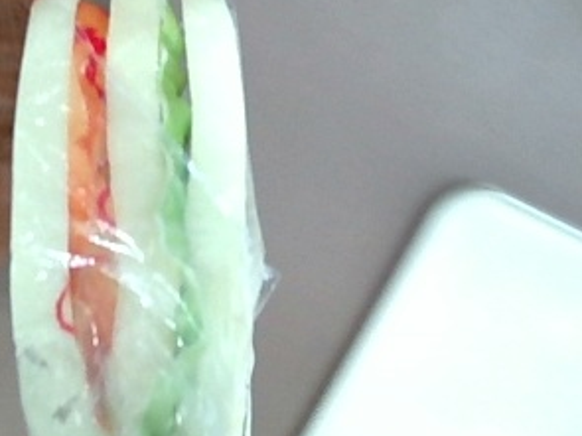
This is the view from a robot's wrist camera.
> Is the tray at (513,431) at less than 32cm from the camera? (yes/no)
no
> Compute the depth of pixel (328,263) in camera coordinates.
48.5cm
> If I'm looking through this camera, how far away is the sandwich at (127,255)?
13.3cm
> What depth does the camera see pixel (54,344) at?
12.8cm
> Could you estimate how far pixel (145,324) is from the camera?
13.0cm
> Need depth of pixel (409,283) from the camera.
49.0cm
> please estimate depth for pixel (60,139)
13.8cm
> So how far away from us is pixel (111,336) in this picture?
12.9cm
